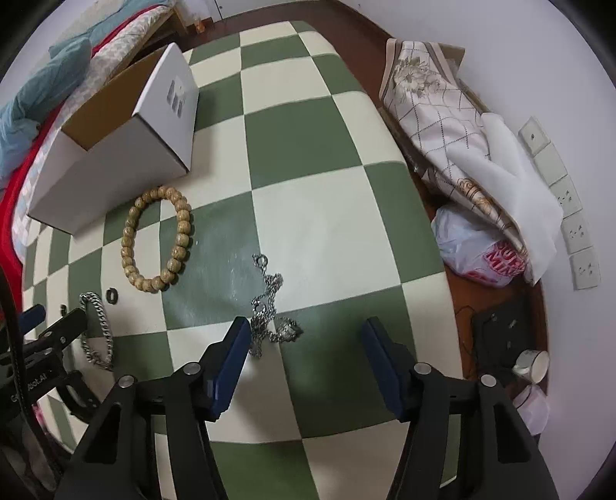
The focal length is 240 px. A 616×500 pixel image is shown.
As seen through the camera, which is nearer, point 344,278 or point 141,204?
point 344,278

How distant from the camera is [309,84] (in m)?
0.171

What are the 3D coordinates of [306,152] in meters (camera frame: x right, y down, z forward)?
(0.000, -0.076, 0.153)

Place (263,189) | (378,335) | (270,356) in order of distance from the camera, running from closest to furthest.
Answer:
(378,335) < (270,356) < (263,189)

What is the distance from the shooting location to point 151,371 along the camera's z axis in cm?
13.0

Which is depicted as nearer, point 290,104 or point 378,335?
point 378,335

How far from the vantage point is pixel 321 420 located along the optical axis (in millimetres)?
116

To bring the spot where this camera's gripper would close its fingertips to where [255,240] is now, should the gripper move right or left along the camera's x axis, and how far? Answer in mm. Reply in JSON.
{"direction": "left", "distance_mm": 32}

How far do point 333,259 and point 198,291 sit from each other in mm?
86

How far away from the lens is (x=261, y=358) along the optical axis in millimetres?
127

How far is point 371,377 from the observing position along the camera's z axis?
0.392 feet

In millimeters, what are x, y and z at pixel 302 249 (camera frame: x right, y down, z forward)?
(-2, -7, 139)

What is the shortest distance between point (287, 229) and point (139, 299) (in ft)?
0.397

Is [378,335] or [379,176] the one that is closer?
[378,335]

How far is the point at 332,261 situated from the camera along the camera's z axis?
13.6 cm

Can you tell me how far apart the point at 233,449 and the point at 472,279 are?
0.654m

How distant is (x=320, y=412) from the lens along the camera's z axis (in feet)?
0.385

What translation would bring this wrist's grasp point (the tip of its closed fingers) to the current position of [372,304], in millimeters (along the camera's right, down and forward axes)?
(36, -13, -1)

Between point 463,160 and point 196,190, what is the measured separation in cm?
48.5

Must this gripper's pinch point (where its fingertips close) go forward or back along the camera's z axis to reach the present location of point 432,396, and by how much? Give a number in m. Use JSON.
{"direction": "back", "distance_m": 0.069}

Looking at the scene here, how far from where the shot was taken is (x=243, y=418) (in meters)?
0.120

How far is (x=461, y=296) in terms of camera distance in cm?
53.4

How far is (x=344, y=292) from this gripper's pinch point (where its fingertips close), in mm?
28

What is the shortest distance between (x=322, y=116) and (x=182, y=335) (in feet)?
0.615

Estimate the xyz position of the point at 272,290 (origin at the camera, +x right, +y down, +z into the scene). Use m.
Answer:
(-0.019, 0.017, 0.135)

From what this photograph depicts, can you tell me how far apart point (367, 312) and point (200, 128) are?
19.9cm

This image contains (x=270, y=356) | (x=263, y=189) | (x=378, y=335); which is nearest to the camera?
(x=378, y=335)
